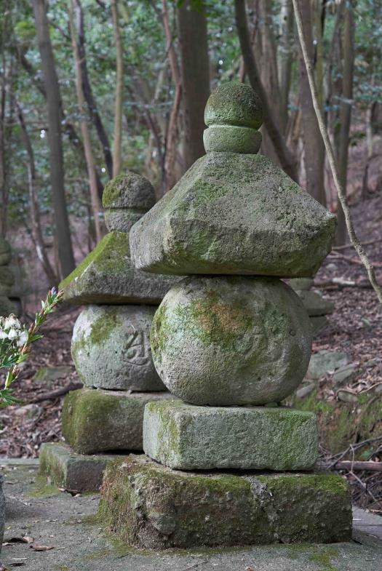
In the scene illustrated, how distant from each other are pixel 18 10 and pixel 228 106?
14.3 m

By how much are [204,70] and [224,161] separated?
5462 mm

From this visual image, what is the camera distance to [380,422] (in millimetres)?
5957

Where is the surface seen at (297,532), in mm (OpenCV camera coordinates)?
(491, 1131, 3582)

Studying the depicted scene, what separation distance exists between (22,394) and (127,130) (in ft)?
46.1

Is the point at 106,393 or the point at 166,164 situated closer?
the point at 106,393

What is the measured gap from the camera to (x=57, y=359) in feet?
34.1

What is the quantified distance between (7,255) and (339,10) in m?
6.92

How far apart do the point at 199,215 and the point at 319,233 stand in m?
0.57

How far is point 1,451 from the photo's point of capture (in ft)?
24.6

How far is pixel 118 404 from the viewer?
16.4 ft

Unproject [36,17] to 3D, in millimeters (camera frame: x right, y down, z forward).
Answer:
(-2634, -4551, 13273)

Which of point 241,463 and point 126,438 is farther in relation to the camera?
point 126,438

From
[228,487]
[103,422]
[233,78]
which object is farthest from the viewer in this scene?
[233,78]

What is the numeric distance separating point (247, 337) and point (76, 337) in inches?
78.0

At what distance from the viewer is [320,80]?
1058cm

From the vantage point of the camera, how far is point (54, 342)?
11.4m

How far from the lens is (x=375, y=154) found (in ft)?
71.6

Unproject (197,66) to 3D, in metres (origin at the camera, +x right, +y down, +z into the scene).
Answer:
(0.07, -2.50, 8.93)

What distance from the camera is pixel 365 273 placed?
11.3 meters

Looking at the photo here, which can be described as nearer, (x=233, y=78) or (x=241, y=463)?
(x=241, y=463)

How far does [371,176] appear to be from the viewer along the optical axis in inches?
854

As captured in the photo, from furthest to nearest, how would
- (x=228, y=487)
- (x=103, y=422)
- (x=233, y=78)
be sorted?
(x=233, y=78) → (x=103, y=422) → (x=228, y=487)
